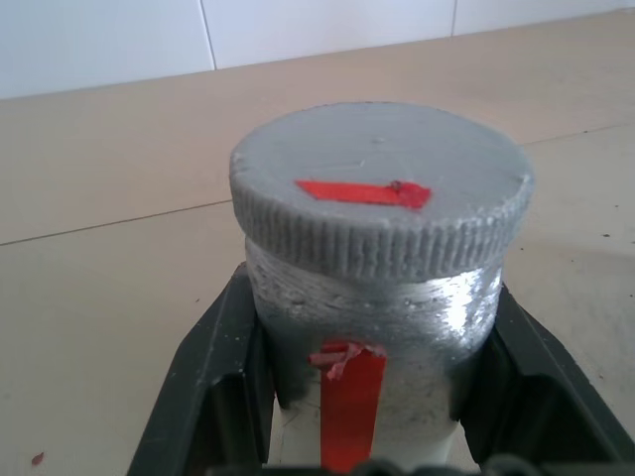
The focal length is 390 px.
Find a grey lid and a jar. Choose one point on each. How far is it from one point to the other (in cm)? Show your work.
Grey lid: pixel (382, 189), depth ≈ 5.6 cm
Jar: pixel (397, 308), depth ≈ 5.5 cm
Gap in the image plane ≈ 1.7 cm
Depth gap = 5.6 - 5.5 = 0.1 cm
Straight-line distance = sqrt(gap in the image plane^2 + depth gap^2) = sqrt(1.7^2 + 0.1^2) = 1.7 cm
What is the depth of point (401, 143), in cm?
6.6
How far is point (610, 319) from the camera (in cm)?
17.5
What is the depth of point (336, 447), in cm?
7.2
